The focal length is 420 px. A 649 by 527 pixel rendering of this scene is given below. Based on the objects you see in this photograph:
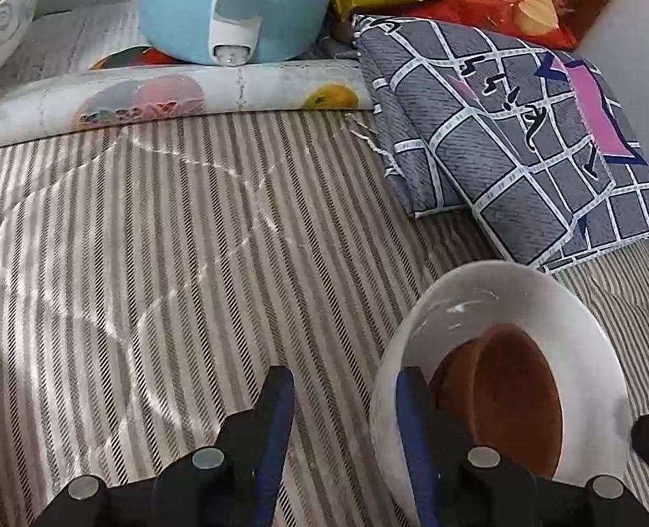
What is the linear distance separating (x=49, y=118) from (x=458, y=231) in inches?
10.14

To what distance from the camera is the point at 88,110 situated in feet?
0.66

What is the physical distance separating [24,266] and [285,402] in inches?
6.17

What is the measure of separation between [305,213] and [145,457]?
0.480ft

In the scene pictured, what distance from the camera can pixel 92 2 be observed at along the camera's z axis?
0.29m

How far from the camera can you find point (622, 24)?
1.204 feet

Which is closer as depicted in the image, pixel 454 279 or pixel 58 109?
pixel 454 279

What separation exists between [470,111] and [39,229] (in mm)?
236

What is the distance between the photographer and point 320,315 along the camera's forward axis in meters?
0.20

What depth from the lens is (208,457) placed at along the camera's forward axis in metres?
0.08

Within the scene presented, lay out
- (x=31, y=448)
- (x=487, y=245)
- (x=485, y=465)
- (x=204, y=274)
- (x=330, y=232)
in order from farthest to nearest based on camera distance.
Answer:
(x=487, y=245) → (x=330, y=232) → (x=204, y=274) → (x=31, y=448) → (x=485, y=465)

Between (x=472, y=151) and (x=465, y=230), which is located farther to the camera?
(x=465, y=230)

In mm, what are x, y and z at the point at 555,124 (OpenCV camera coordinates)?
(174, -107, 271)

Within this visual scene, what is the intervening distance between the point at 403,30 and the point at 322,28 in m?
0.11

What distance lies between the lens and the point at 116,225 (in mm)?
194

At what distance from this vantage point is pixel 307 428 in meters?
0.17

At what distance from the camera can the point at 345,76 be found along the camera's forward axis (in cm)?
25.2

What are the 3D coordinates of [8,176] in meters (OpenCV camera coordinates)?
(-0.184, -0.051, 0.188)

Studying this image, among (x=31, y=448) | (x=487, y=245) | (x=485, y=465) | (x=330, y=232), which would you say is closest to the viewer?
(x=485, y=465)

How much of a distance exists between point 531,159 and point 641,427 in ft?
0.59

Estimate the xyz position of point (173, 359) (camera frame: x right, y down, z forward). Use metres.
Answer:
(-0.065, 0.041, 0.169)

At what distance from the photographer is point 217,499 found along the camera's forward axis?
0.07 meters

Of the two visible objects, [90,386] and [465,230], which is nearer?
[90,386]
